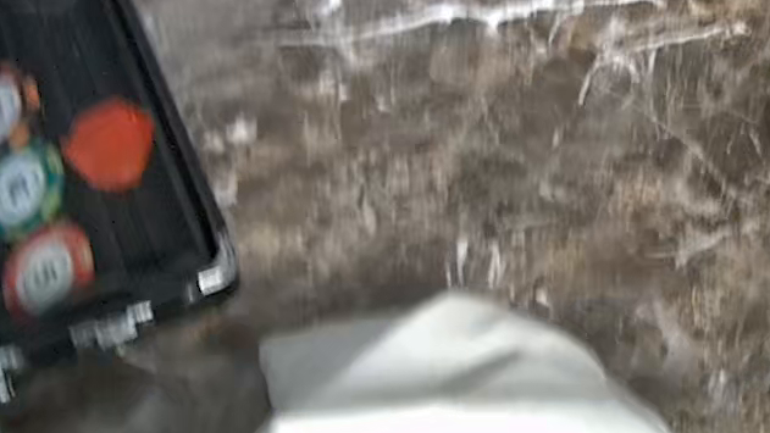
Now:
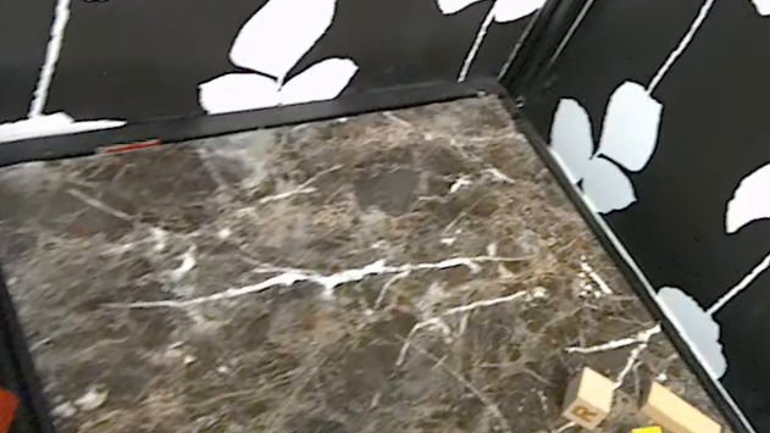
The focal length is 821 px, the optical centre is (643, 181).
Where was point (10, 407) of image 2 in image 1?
[148, 130]
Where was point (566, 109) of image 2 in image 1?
out of view
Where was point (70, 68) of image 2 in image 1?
out of view
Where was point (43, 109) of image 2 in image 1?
out of view
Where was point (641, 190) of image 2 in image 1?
out of view
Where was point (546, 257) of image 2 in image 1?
out of view
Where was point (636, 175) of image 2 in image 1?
out of view
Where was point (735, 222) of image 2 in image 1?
out of view
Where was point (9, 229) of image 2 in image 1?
out of view
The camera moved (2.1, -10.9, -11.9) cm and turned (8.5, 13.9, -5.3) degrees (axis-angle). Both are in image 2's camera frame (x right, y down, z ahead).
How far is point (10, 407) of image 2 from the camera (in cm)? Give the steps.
In image 1: (148, 130)
Lens distortion: small, but non-square pixels can throw off triangulation
Estimated depth ≈ 44.0 cm
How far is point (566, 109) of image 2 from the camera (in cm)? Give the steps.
In image 1: out of view, so can't triangulate
Estimated depth ≈ 94.5 cm
